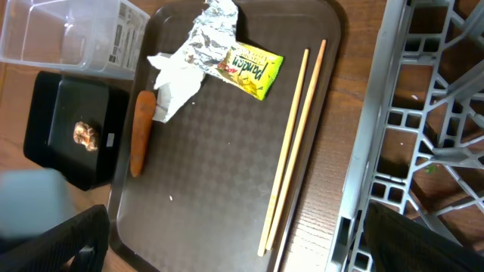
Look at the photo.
### Is the brown serving tray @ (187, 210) beyond where the jaws end up after a 30 cm advance along their pointing direction? Answer yes or no.
No.

### Could you estimate how far the carrot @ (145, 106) is from the fingertips of the gripper? Answer in cm. Round it.
Approximately 32 cm.

### to point at the thin wooden chopstick @ (313, 83) how must the gripper move in left right and up down
Answer in cm. Round it.
That's 8 cm to the right and 1 cm up.

### If the end effector travels 50 cm straight along where it's pointed, does it stop short of the thin wooden chopstick @ (313, 83)? Answer yes or no.
No.

### Is the brown serving tray to the gripper's left or to its right?
That's left.

